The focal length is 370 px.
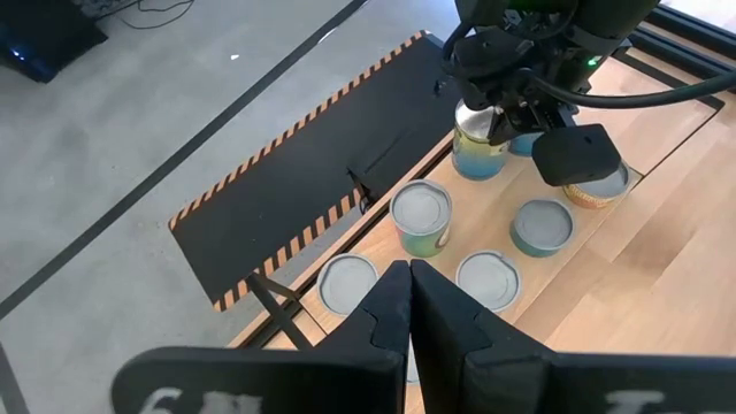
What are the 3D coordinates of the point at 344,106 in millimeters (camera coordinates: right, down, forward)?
(-122, -472, 1686)

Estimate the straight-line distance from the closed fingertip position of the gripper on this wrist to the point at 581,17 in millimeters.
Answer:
240

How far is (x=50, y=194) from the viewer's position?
5.965 ft

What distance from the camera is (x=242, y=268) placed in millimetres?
1454

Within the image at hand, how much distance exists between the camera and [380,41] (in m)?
1.847

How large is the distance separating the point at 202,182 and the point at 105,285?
1.931 feet

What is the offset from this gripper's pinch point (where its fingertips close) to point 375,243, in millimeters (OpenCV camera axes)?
(-5, 22, 364)

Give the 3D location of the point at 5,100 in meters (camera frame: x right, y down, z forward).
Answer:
(-2.146, -0.645, 2.163)

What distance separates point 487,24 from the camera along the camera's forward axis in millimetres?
244

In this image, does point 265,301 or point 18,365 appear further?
point 18,365

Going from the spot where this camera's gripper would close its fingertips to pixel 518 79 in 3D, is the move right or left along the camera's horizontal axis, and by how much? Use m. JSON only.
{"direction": "right", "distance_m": 0.098}

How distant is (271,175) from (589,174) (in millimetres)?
1456

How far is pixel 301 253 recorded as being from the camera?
1.455 m

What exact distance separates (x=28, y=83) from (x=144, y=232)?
1457 millimetres

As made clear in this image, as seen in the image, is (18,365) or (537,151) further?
(18,365)

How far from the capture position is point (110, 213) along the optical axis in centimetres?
170.6

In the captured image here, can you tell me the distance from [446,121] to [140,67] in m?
1.935

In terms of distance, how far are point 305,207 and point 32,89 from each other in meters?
1.965

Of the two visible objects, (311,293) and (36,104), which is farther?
(36,104)

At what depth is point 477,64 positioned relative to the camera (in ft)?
0.919

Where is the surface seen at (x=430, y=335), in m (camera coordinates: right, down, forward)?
(0.012, 0.026, 0.078)

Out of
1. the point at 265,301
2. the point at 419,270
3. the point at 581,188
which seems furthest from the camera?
the point at 581,188

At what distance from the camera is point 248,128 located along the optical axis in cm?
176.2

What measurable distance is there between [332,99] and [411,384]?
4.920ft

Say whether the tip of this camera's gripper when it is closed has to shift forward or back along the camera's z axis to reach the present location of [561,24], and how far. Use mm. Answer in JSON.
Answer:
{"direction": "forward", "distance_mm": 142}

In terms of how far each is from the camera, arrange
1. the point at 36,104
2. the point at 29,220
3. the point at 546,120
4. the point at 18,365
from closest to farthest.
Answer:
the point at 546,120, the point at 18,365, the point at 29,220, the point at 36,104

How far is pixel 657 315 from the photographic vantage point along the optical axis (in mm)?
429
